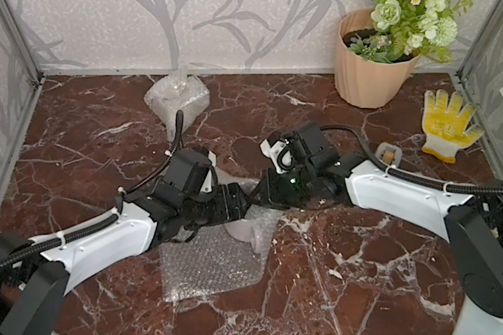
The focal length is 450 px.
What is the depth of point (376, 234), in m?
0.94
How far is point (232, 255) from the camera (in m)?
0.91
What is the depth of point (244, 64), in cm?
125.8
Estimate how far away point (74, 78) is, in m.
1.23
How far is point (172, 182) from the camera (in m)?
0.70
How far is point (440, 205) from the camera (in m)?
0.53
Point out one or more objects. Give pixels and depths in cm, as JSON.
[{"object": "yellow work glove", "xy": [444, 125], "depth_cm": 111.5}, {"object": "terracotta flower pot", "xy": [354, 72], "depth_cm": 105.1}]
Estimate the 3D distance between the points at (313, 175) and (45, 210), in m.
0.60
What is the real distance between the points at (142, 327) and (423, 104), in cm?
84.1
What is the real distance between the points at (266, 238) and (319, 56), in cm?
58.3
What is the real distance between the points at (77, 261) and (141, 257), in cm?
43.5
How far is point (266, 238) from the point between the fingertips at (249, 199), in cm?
8.8
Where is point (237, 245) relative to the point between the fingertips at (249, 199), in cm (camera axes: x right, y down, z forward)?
-2.3, 9.7, 1.8
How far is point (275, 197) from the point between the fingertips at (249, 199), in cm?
10.5
